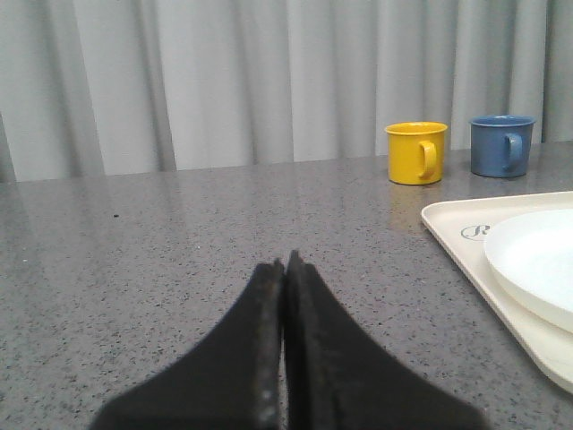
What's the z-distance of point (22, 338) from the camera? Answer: around 0.303m
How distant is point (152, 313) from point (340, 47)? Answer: around 0.519m
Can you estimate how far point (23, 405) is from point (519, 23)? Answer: around 0.756m
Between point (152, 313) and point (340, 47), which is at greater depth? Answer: point (340, 47)
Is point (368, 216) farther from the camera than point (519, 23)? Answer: no
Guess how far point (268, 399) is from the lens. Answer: around 0.060m
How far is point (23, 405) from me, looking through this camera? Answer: around 0.241m
